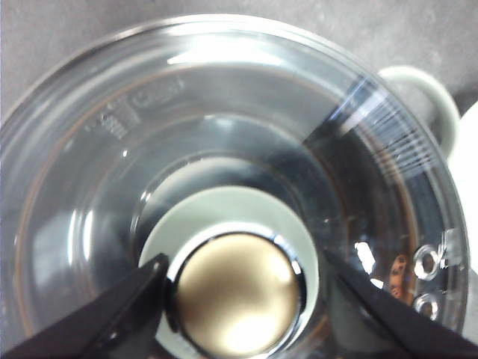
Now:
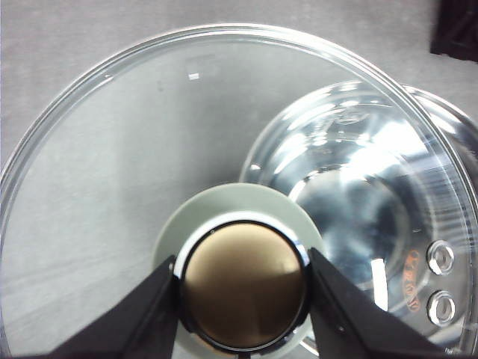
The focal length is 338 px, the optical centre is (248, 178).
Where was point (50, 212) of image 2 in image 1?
out of view
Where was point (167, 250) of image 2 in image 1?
moved
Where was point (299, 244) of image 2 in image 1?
moved
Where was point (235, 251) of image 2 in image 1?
moved
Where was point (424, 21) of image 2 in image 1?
out of view
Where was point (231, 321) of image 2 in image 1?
moved
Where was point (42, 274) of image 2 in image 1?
out of view
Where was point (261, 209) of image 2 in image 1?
moved
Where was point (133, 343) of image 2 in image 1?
on the gripper
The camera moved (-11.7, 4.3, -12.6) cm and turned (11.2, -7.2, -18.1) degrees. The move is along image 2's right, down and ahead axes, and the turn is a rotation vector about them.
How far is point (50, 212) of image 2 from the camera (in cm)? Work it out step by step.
Match in image 1: out of view, so can't triangulate
Depth ≈ 41.0 cm
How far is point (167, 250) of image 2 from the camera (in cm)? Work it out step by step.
Match in image 1: it moved, so can't triangulate
Depth ≈ 12.4 cm
